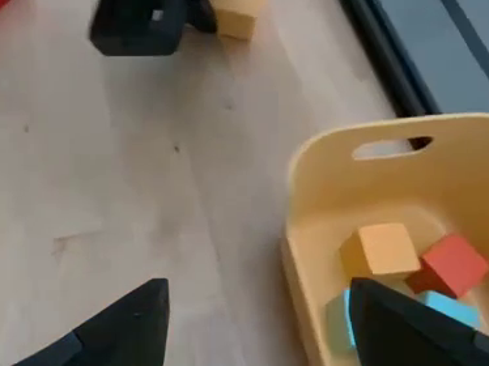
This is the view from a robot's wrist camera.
**is the orange cube seen at column 382, row 250 left or right of the yellow tray seen at column 477, row 158 in this picture?**
left

**The gripper's maximum opening is 4.7 centimeters. Is the red cube seen at column 451, row 264 narrow enough to go between the fingers?**
Yes.

**Which is it in the photo: is the orange cube seen at column 382, row 250 up or down from the yellow tray seen at column 477, row 158?**
down

**The red cube seen at column 451, row 264 is the goal: which vertical direction on screen gets the yellow tray seen at column 477, row 158 there?**
down

**Camera stays still; the red cube seen at column 451, row 264 moves. Right or left to be horizontally centred?**
left

